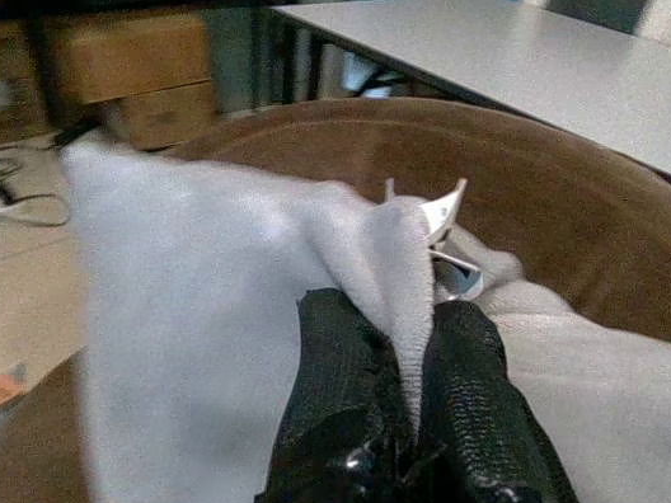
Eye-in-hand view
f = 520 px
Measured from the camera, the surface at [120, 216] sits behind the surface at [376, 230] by 64 millimeters.
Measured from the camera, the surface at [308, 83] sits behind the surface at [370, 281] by 898 millimeters.
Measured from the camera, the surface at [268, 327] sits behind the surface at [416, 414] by 42 millimeters.
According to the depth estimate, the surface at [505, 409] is 60 millimeters from the camera.
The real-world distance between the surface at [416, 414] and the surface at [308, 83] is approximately 974 millimeters.
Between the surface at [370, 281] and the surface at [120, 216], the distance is 100 millimeters.
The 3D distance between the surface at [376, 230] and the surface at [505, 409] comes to 38 millimeters.
